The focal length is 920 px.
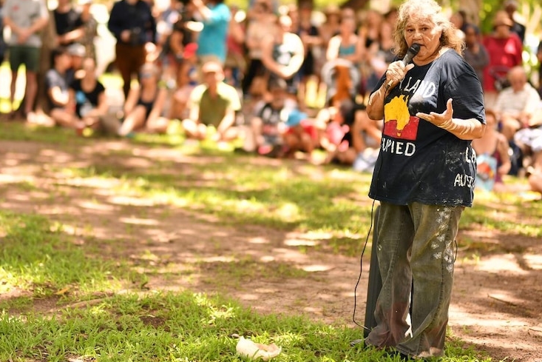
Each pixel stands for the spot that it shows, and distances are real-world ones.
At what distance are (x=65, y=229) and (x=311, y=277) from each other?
7.44ft

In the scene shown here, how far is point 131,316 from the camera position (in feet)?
18.4

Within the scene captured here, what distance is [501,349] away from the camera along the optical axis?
5.36m

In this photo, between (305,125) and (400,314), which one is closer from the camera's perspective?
(400,314)

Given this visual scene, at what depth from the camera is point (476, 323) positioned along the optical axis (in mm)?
5883

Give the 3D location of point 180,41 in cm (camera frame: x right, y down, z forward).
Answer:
(-155, -237, 1571)

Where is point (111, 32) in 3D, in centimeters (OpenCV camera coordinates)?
(-251, -234, 1448)

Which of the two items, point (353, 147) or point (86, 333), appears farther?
point (353, 147)

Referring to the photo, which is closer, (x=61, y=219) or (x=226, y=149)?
(x=61, y=219)

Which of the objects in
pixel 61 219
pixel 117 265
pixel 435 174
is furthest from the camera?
pixel 61 219

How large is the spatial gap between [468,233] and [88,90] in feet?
24.8

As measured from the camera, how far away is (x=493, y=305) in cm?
630

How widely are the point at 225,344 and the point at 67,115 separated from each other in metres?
9.55

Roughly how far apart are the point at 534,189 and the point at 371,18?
663cm

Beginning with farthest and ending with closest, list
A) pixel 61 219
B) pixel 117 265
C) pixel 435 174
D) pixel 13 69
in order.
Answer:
pixel 13 69
pixel 61 219
pixel 117 265
pixel 435 174

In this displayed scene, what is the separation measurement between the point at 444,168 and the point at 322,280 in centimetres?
222

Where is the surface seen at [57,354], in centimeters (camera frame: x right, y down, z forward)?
(-115, 93, 495)

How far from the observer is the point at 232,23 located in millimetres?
15706

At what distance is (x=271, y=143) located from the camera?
12663 mm

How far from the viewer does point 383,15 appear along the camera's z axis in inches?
665

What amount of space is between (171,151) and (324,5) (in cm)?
5001

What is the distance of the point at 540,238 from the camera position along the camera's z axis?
27.3ft

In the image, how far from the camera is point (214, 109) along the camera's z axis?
44.6ft
